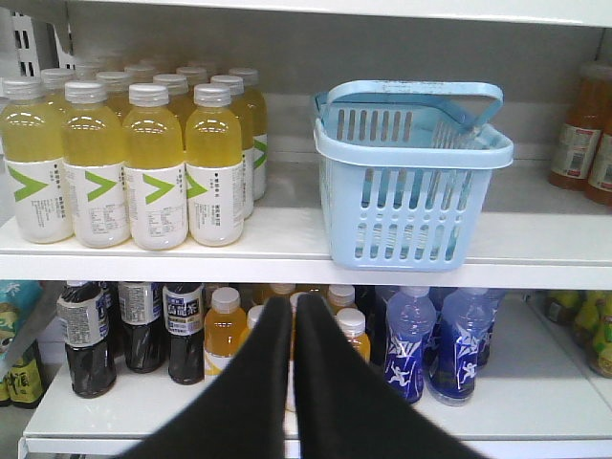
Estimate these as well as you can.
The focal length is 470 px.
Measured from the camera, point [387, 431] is 0.064 metres away.
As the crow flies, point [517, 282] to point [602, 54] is 0.495 metres.
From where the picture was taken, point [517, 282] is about 0.566 metres away.
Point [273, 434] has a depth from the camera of 0.063 metres.
